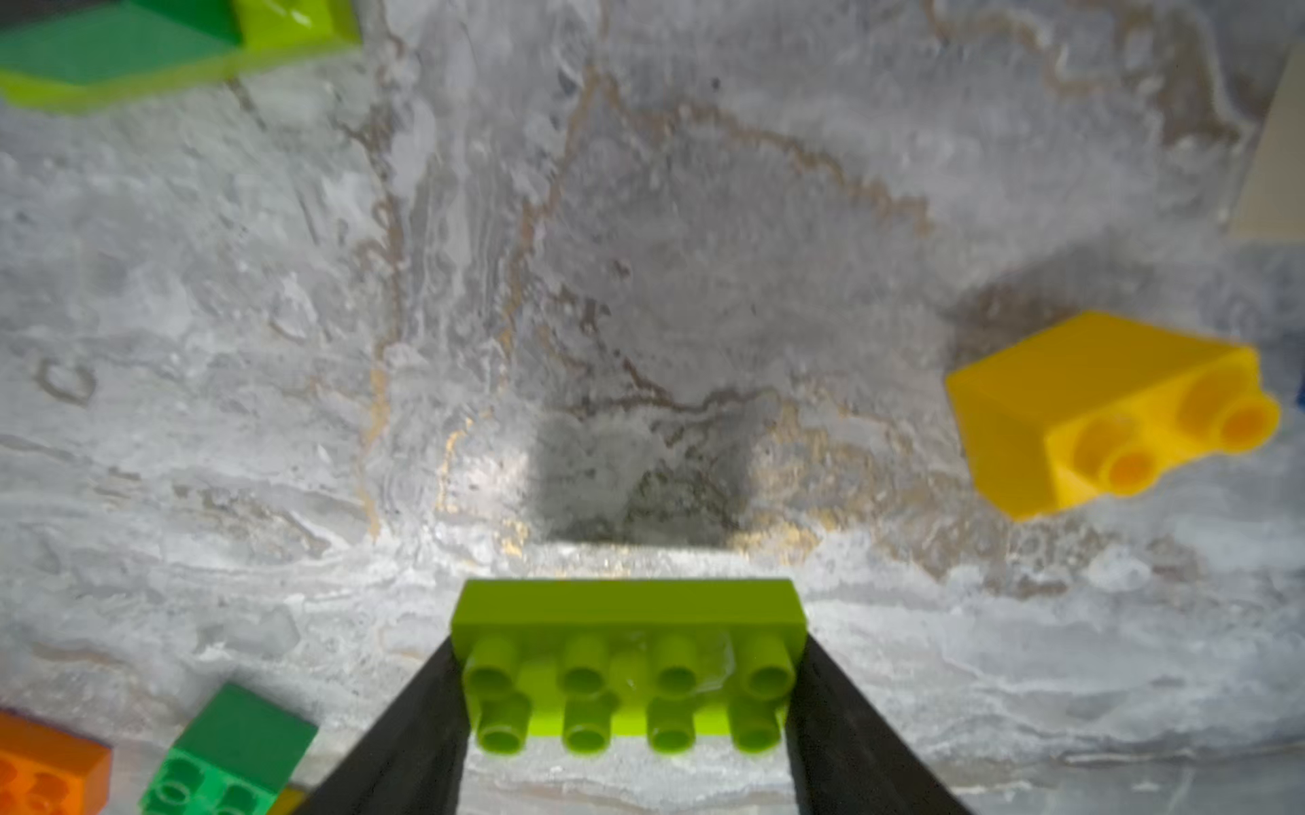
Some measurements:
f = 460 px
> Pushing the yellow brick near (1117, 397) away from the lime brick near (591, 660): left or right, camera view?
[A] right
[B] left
A
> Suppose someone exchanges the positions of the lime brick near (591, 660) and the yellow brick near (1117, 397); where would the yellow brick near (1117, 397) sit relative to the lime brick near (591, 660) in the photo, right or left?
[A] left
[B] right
A
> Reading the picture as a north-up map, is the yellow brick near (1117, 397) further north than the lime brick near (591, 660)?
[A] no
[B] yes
B
